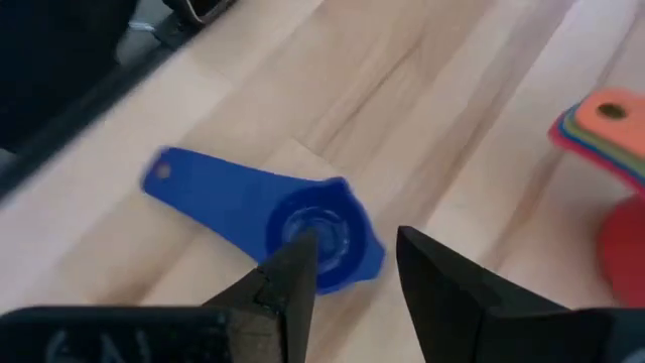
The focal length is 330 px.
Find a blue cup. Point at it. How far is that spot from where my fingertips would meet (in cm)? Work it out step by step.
Where the fingertips would meet: at (356, 241), depth ≈ 10.9 cm
Blue cup: at (261, 218), depth ≈ 15.7 cm
Forward = object depth - fingertip depth = 15.7 - 10.9 = 4.8 cm
Right of the fingertips ≈ -4.1 cm
Down from the fingertips ≈ -0.3 cm
Straight-line distance = √(forward² + right² + down²) = √(4.8² + (-4.1)² + (-0.3)²) = 6.3 cm
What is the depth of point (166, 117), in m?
0.191
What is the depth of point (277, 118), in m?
0.196
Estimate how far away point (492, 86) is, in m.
0.214
